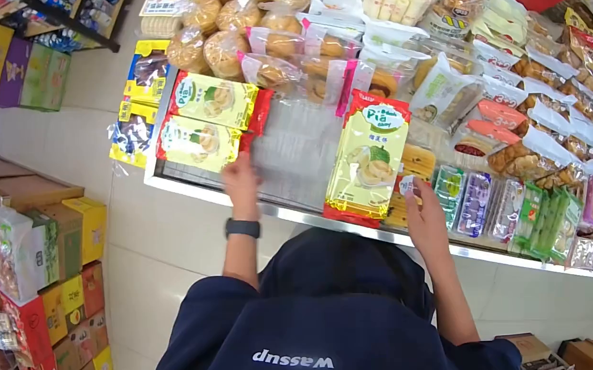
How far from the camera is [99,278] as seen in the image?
1.490m

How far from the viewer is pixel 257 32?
531 mm

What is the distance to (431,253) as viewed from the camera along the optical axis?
42.8 centimetres

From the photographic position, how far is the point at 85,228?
1328 mm

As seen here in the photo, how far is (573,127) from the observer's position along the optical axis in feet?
1.590

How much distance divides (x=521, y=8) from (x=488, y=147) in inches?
16.00

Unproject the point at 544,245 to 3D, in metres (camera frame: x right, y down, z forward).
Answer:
(0.668, 0.159, 0.564)

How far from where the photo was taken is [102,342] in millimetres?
1451

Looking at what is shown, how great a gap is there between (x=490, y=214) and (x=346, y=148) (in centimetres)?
47.2

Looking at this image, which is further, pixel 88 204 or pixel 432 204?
pixel 88 204

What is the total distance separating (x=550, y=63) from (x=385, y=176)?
544mm

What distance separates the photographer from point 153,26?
2.078 ft

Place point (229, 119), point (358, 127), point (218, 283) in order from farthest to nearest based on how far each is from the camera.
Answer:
1. point (229, 119)
2. point (358, 127)
3. point (218, 283)

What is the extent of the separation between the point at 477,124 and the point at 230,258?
0.575m

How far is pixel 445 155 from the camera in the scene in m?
0.699

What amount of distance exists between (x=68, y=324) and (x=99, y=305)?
1.183ft

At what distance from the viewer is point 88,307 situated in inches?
53.43

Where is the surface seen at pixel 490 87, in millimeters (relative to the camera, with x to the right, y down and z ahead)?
(424, -220, 515)

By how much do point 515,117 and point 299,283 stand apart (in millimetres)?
601

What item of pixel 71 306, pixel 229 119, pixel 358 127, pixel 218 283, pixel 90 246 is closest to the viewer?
pixel 218 283

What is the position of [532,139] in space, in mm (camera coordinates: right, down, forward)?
(532, -108, 497)

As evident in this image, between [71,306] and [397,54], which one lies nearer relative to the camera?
[397,54]

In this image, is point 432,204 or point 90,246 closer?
point 432,204
